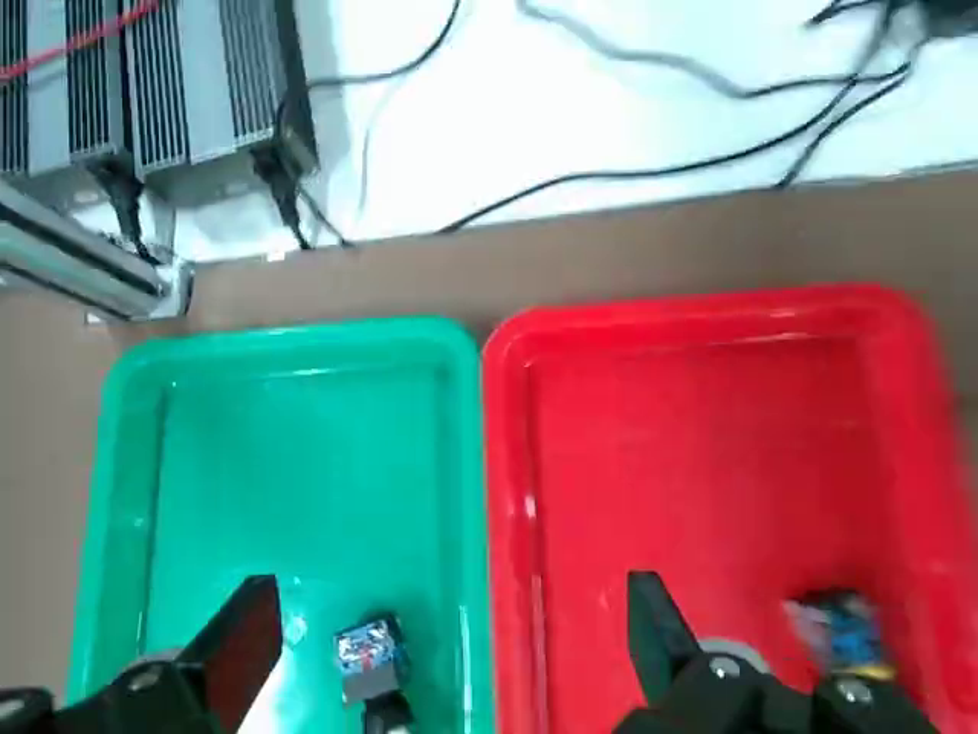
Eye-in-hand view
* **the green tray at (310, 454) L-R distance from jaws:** left 5 in
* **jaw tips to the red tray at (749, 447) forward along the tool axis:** 8 in
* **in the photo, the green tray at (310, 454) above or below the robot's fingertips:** above
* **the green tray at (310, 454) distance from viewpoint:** 16 in
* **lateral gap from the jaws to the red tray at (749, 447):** right 7 in
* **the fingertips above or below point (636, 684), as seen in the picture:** above
